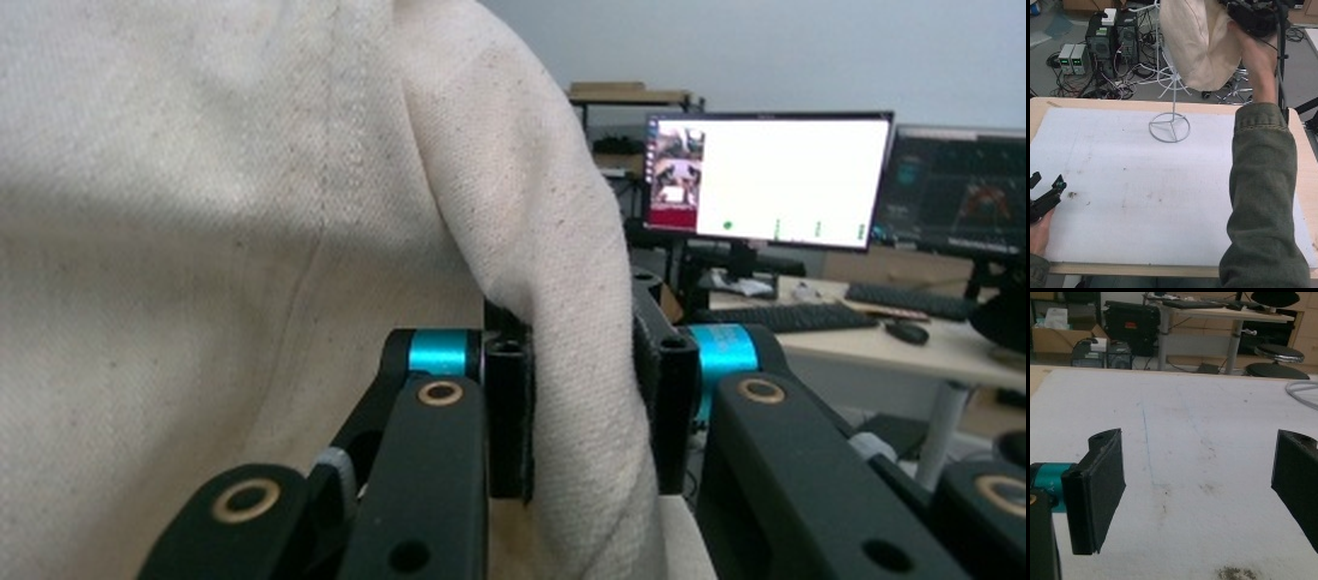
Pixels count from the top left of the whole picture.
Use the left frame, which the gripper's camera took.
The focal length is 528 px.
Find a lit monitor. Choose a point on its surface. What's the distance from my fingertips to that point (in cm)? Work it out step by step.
Where the fingertips would meet: pixel (553, 320), depth ≈ 11.2 cm
Lit monitor: pixel (775, 182), depth ≈ 143.2 cm
Ahead = object depth - fingertip depth = 143.2 - 11.2 = 132.0 cm
Right of the fingertips ≈ 71.0 cm
Down from the fingertips ≈ -29.9 cm
Total distance = √(ahead² + right² + down²) = √(132.0² + 71.0² + (-29.9)²) = 152.8 cm
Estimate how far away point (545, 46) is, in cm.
300.1
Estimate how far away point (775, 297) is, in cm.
143.4
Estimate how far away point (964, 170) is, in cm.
131.0
